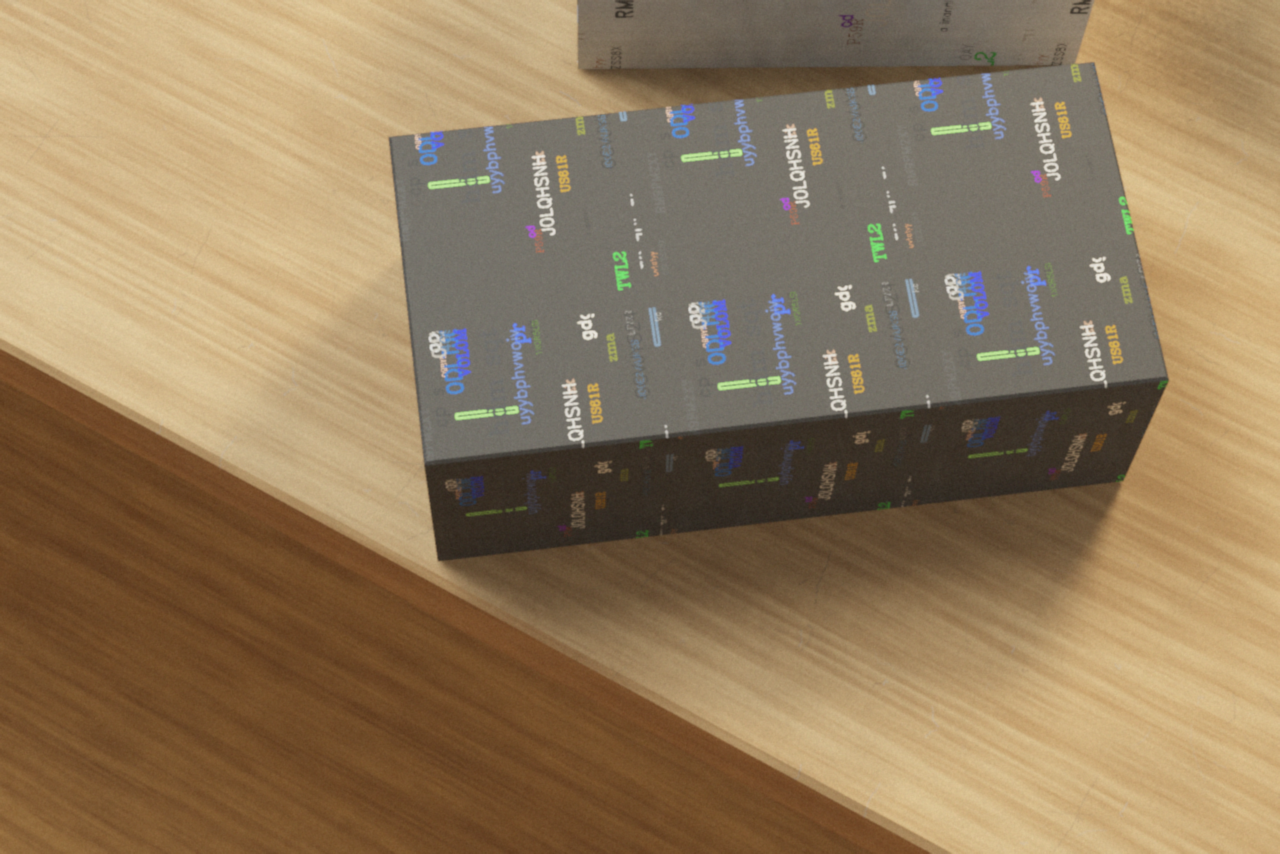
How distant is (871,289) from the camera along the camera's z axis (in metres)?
0.67

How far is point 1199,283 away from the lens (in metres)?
0.75

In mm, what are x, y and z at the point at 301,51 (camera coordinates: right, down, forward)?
(-96, -107, 772)

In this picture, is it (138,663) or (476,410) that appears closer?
(476,410)

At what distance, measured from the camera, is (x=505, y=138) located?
2.254ft

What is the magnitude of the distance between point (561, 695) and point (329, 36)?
647 millimetres

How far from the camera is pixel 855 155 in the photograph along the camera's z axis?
2.252ft

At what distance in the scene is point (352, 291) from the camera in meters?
0.74

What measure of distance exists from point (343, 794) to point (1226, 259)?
0.71m

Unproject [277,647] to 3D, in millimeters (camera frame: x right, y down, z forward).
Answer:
(-184, 112, 1378)

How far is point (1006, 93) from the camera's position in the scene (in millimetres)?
695

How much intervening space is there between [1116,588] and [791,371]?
114 millimetres

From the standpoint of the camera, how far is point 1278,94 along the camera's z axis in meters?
0.77

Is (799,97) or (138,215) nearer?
(799,97)

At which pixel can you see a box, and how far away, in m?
(772, 309), 0.668 m

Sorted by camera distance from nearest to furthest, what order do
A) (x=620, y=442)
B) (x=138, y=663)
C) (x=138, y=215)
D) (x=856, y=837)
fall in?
(x=620, y=442), (x=856, y=837), (x=138, y=215), (x=138, y=663)

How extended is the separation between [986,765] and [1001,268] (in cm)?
12.6

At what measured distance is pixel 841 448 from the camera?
2.213ft
